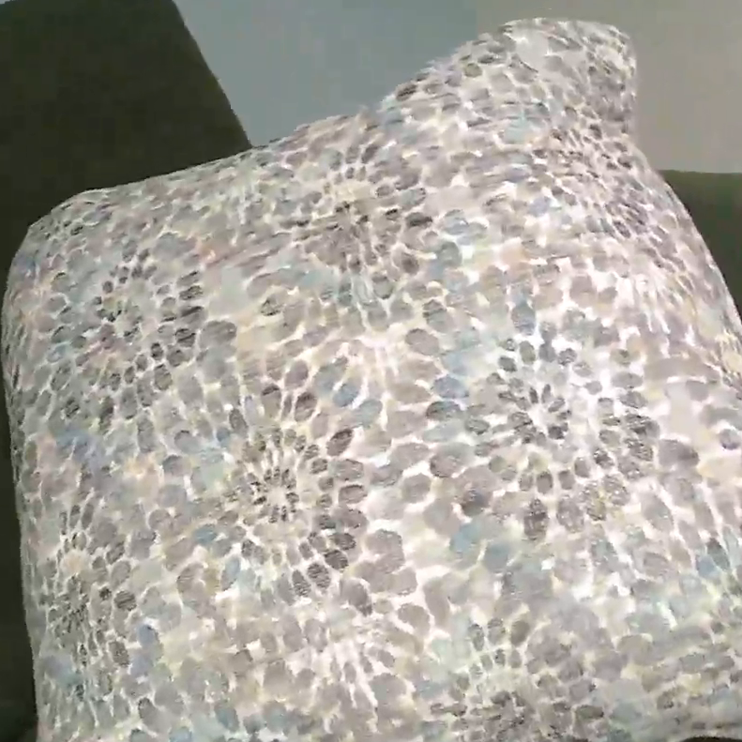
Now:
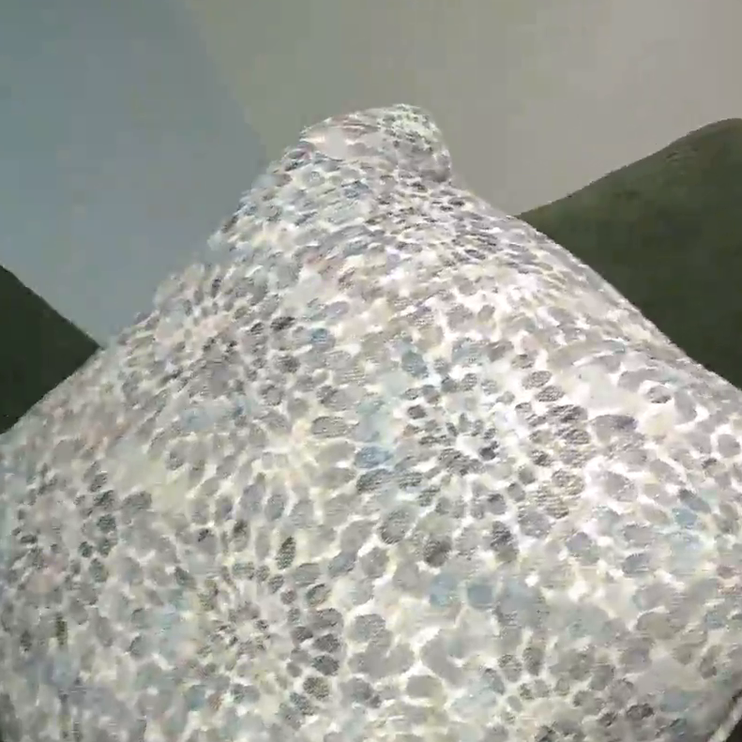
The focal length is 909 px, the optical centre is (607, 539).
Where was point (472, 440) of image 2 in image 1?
[546, 413]
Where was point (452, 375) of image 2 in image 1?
[554, 343]
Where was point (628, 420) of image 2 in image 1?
[692, 454]
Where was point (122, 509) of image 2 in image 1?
[204, 330]
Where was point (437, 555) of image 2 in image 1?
[473, 506]
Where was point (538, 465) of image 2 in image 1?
[596, 463]
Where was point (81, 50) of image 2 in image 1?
out of view
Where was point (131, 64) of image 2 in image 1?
out of view
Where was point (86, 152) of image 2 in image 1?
out of view
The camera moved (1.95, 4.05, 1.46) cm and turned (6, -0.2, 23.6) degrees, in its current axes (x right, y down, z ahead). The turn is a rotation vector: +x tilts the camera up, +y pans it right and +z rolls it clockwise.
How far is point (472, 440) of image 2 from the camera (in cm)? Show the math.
Match in image 1: (546, 413)
Lens distortion: small
With the camera's turn undone = (546, 413) rotated by (-6, 0.2, -23.6) degrees = (524, 540)
Disparity in y = 540 - 440 = 100 px
Pixels from centre = 540 - 539 = 1 px
Depth = (focal length × move down - pixels from centre × move ahead) / disparity = (909 × 4.05 - 1 × 1.46) / 100 = (3681.45 - 1.46) / 100 = 3679.99 / 100 = 36.8 cm
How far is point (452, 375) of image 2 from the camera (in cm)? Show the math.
Match in image 1: (554, 343)
Lens distortion: small
With the camera's turn undone = (554, 343) rotated by (-6, 0.2, -23.6) degrees = (504, 474)
Disparity in y = 474 - 375 = 99 px
Pixels from centre = 474 - 539 = -65 px
Depth = (focal length × move down - pixels from centre × move ahead) / disparity = (909 × 4.05 - (-65) × 1.46) / 99 = (3681.45 - (-94.9)) / 99 = 3776.35 / 99 = 38.1 cm
